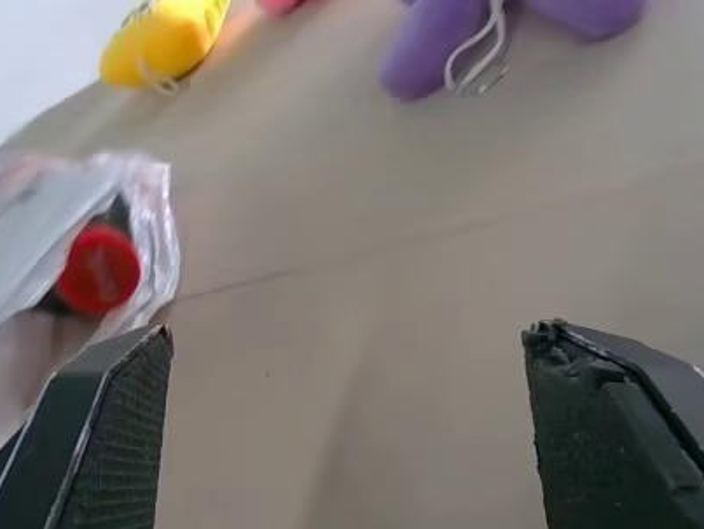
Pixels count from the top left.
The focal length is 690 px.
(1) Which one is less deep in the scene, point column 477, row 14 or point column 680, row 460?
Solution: Depth-wise, of point column 477, row 14 and point column 680, row 460, the nearer is point column 680, row 460.
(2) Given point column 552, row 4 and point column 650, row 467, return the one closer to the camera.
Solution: Out of point column 552, row 4 and point column 650, row 467, closest to the camera is point column 650, row 467.
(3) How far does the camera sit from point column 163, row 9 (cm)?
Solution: Relative to the camera, point column 163, row 9 sits at a depth of 47.2 cm.
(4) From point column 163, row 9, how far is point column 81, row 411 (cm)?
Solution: The distance of point column 163, row 9 from point column 81, row 411 is about 45.9 cm.
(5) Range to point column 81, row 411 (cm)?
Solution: The distance from the camera to point column 81, row 411 is 6.8 cm.
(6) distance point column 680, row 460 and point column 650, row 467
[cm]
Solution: The real-world distance between point column 680, row 460 and point column 650, row 467 is approximately 0.3 cm.
